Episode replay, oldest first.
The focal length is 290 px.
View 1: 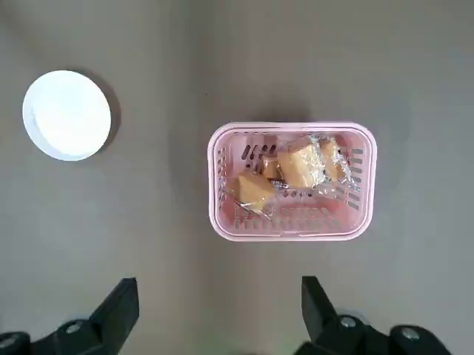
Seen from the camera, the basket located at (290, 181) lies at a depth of 0.551 m.
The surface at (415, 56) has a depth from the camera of 0.577 m.
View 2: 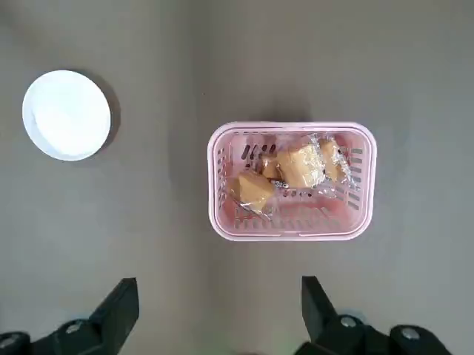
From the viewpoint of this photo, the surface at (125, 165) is 0.626 m away.
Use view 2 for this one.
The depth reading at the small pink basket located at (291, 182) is 0.546 m.
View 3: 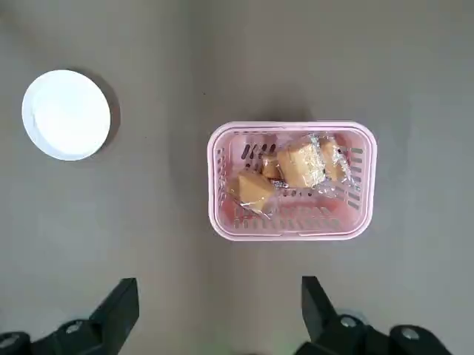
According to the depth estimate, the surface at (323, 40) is 0.574 m from the camera.
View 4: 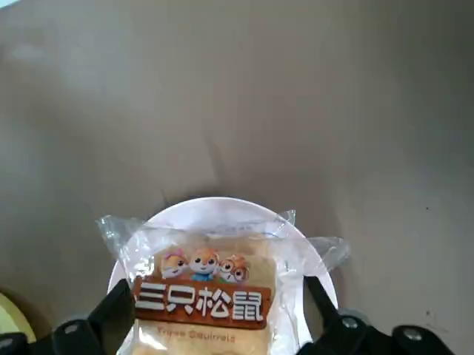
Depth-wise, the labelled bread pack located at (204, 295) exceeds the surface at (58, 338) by 0.046 m.
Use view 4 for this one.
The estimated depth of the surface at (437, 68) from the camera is 0.230 m.
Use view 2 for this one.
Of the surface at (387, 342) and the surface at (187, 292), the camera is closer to the surface at (387, 342).
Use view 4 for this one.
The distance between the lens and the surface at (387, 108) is 0.234 m.
